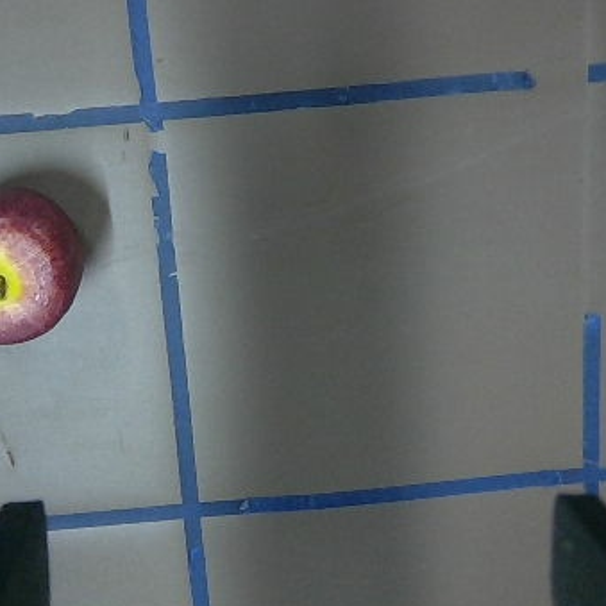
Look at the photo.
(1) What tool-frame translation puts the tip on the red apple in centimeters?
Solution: 12.2cm to the left, 1.1cm up, 23.6cm forward
